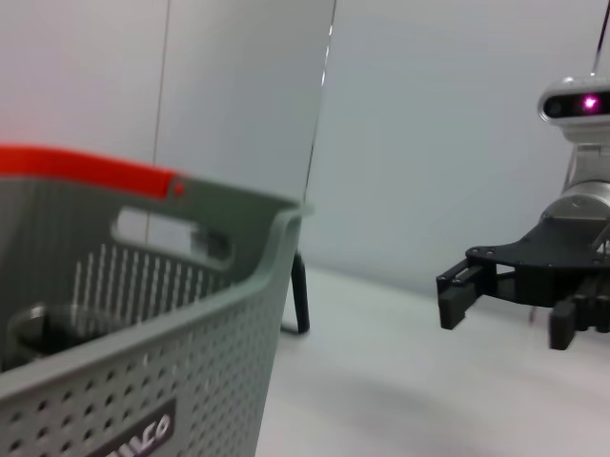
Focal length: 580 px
Prompt: Looking at this photo, is the point at (21, 373) or the storage bin at (205, 315) farther from where the picture was taken?
Response: The storage bin at (205, 315)

Prompt: dist the storage bin at (205, 315) to the point at (87, 142)?
Response: Approx. 330 mm

Prompt: How far off is the point at (63, 330) from whoever took this picture?
Response: Approx. 477 mm

Prompt: Give the depth of the point at (104, 277) relative to the camera.
Response: Approx. 467 mm

Prompt: Between the point at (21, 373) and the point at (104, 277), what's the distance?
Response: Approx. 296 mm

Prompt: Give me the difference in range between the point at (476, 305) and the point at (253, 387), the first being farther.
Response: Approx. 552 mm

